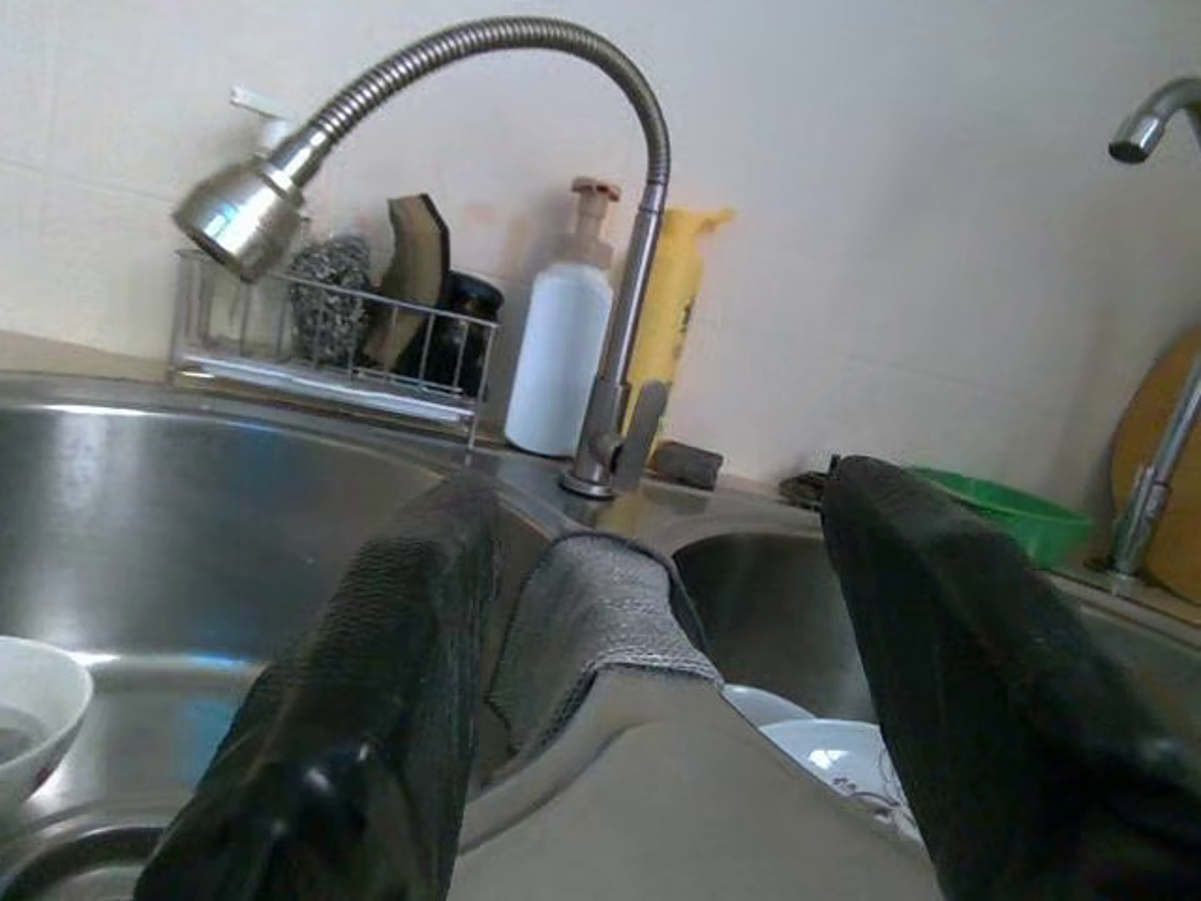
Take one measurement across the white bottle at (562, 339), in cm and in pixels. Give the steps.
Real size ≈ 19.4 cm
Opposite edges: (538, 453), (597, 180)
Size in the image = √((597 - 538)² + (453 - 180)²) = 279 px
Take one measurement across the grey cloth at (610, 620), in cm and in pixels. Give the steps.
Real size ≈ 10.5 cm
Opposite edges: (499, 662), (686, 593)
Size in the image = √((686 - 499)² + (662 - 593)²) = 199 px
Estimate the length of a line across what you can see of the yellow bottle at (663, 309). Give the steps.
Real size ≈ 14.7 cm
Opposite edges: (631, 400), (699, 213)
Size in the image = √((699 - 631)² + (400 - 213)²) = 199 px
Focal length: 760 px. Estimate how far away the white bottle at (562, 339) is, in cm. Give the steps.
Depth = focal length × real size / size in the image = 760 × 19.4 / 279 = 52.8 cm
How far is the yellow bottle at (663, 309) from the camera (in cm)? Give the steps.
Depth = focal length × real size / size in the image = 760 × 14.7 / 199 = 56.1 cm
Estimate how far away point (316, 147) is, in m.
0.318
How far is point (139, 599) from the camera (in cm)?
44.8
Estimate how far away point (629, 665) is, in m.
0.278
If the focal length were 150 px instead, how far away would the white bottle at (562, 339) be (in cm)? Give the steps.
Depth = focal length × real size / size in the image = 150 × 19.4 / 279 = 10.4 cm
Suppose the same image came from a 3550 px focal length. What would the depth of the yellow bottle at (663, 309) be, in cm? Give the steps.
Depth = focal length × real size / size in the image = 3550 × 14.7 / 199 = 262.2 cm
